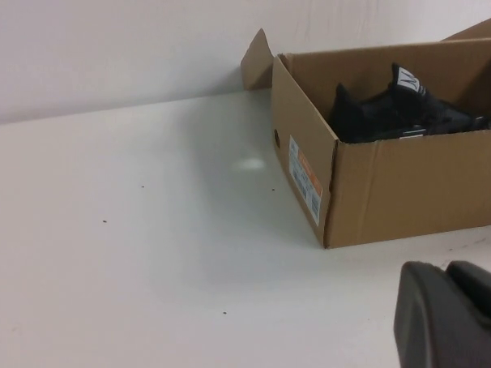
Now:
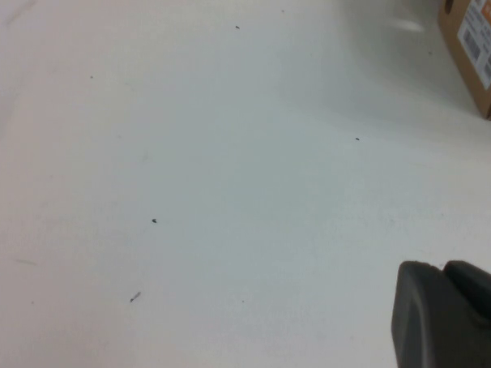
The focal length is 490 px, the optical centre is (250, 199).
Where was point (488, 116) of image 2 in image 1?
[325, 246]
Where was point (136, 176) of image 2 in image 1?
out of view
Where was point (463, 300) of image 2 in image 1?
on the gripper
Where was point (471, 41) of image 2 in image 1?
[299, 181]
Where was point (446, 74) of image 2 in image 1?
[289, 209]
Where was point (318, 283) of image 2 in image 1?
out of view
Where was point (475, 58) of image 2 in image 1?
[304, 196]
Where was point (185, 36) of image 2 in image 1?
[60, 247]
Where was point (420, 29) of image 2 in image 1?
[262, 165]
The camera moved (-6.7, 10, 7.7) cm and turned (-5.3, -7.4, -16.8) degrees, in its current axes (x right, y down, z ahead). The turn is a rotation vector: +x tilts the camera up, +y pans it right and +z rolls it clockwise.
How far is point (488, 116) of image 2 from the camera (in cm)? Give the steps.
Same point in image 1: (325, 246)
Lens distortion: small
With the camera's turn undone = (325, 246) rotated by (5.3, 7.4, 16.8) degrees = (379, 231)
Shift in y = 231 - 116 = 115 px
Pixels from centre = 231 - 199 = 32 px
Depth = (focal length · move down - pixels from centre · move ahead) / shift = (490 · 10 - 32 · 7.7) / 115 = (4900 - 246.4) / 115 = 4653.6 / 115 = 40.5 cm
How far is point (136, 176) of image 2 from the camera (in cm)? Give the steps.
Same point in image 1: out of view, so can't triangulate
Depth ≈ 30.5 cm
